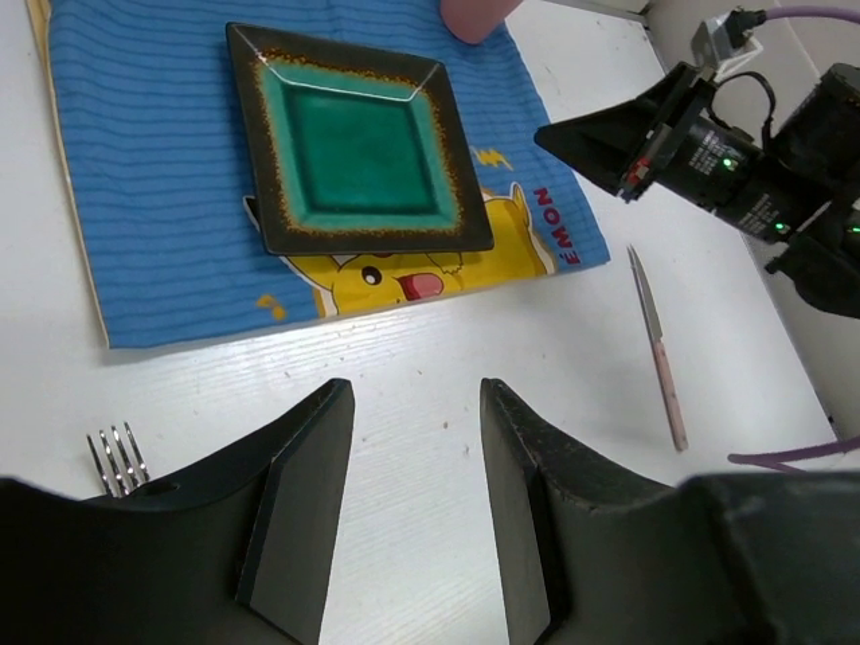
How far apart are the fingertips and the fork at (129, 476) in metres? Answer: 0.244
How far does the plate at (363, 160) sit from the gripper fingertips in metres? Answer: 0.347
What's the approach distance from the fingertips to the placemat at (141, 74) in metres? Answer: 0.306
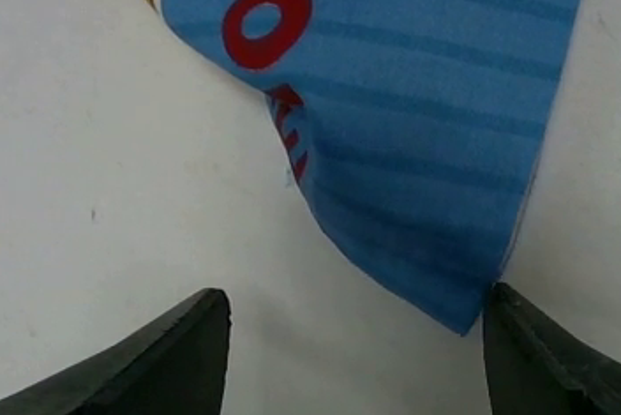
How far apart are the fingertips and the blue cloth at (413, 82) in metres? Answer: 0.049
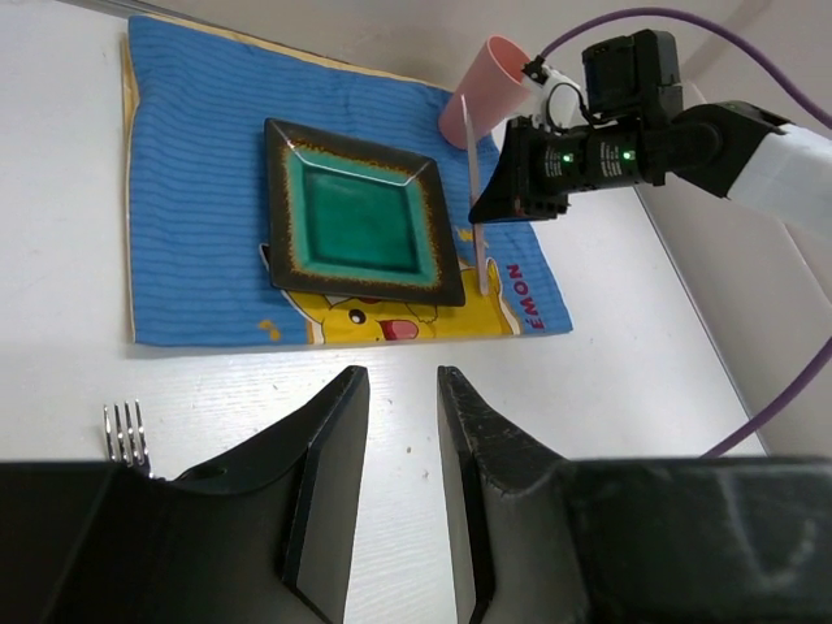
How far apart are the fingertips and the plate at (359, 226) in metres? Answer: 0.407
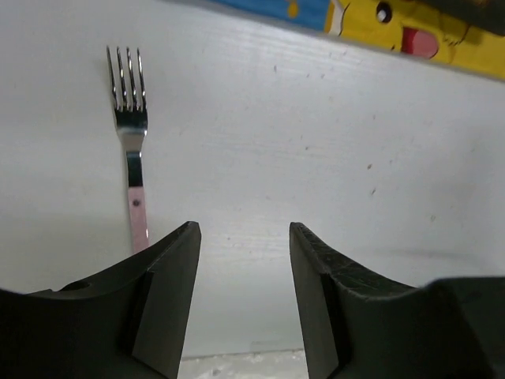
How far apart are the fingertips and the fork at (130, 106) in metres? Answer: 0.143
